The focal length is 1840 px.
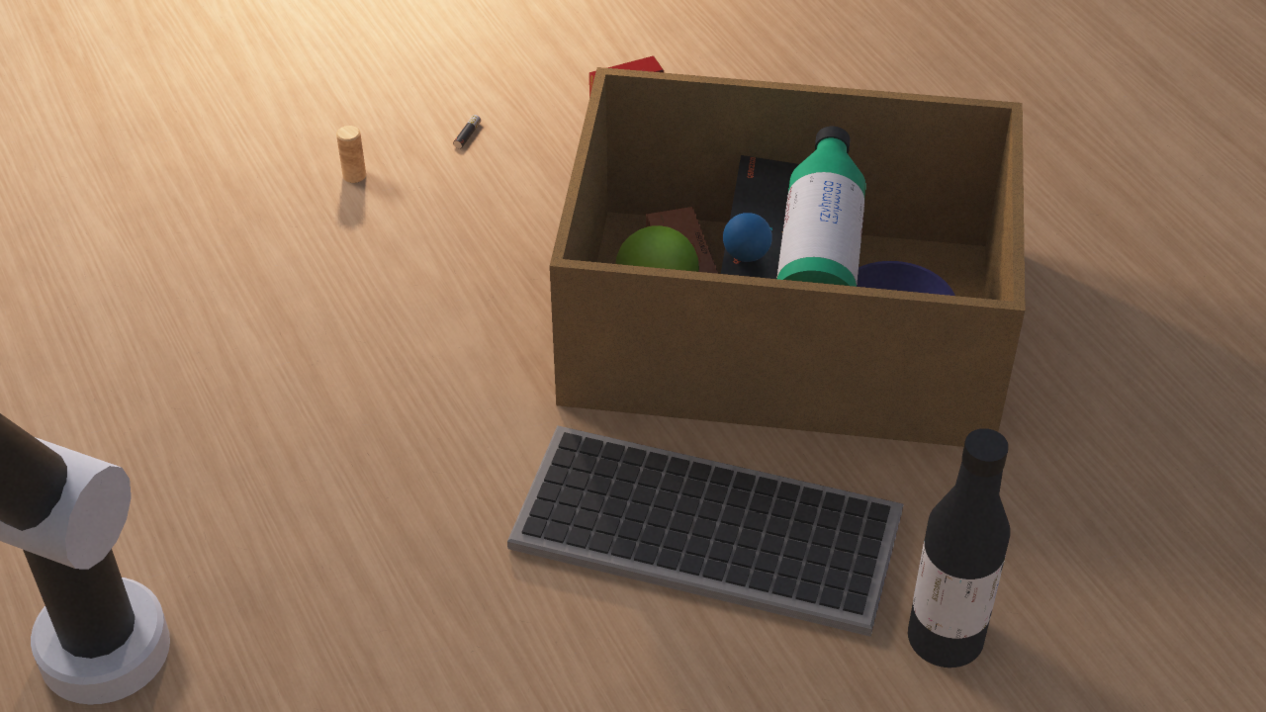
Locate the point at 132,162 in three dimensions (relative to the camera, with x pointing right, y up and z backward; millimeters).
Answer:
(-498, 192, -1834)

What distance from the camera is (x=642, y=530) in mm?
1500

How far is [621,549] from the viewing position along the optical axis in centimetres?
148.4

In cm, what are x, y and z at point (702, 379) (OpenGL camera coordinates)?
(5.9, -2.0, -156.2)

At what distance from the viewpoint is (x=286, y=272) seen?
1727 mm

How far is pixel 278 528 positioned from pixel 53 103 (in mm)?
630

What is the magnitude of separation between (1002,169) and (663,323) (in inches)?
14.33

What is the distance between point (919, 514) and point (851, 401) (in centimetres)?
11.1

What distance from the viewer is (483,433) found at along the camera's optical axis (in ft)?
5.22

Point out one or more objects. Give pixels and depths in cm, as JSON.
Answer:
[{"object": "keyboard", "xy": [710, 529], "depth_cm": 149.7}, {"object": "bottle", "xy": [824, 215], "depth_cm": 152.1}]

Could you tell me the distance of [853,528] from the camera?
1.50 metres

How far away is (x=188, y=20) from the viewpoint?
199.4 centimetres

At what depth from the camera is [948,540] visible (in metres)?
1.33

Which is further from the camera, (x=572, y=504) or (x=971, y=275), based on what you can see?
(x=971, y=275)

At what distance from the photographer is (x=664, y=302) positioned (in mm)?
1500

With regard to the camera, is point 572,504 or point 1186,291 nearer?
point 572,504

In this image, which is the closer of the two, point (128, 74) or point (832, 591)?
point (832, 591)

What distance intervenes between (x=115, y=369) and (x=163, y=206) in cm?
21.6
